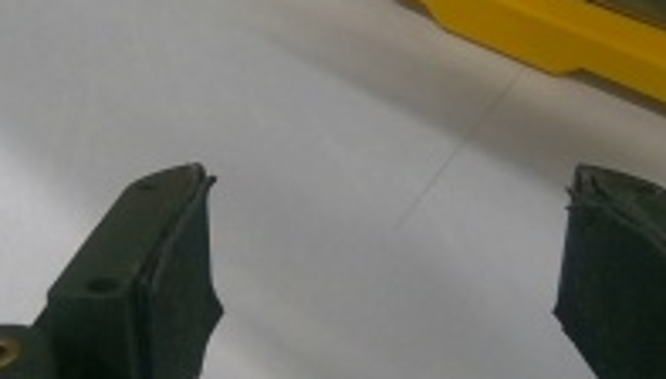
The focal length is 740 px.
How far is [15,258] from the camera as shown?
9.25 inches

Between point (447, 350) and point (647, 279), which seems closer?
point (647, 279)

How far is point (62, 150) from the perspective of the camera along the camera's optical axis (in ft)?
0.860

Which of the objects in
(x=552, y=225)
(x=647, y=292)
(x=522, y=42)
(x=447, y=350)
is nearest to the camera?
(x=647, y=292)

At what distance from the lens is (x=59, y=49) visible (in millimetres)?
296

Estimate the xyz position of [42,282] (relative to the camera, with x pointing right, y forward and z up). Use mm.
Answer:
(-91, 229, -29)

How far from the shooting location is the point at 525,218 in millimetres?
231

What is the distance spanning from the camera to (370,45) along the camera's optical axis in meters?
0.285

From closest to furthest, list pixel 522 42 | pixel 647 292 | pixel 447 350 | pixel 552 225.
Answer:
pixel 647 292 → pixel 447 350 → pixel 552 225 → pixel 522 42

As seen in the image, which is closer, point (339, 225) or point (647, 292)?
point (647, 292)

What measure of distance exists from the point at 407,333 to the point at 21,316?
11.6 cm

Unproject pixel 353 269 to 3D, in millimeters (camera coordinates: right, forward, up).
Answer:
(6, 225, -24)

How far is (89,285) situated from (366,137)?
188 mm

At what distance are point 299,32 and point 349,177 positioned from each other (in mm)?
77

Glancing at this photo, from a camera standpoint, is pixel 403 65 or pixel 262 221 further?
pixel 403 65

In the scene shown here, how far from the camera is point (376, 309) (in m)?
0.215

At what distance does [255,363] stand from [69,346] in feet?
0.455

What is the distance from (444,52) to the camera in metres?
0.280

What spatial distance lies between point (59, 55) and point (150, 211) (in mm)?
229

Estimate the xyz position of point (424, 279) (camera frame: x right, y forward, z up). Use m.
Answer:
(0.027, 0.221, -0.027)

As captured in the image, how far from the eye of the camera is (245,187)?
0.808 feet

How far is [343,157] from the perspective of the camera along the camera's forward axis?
25.2 cm
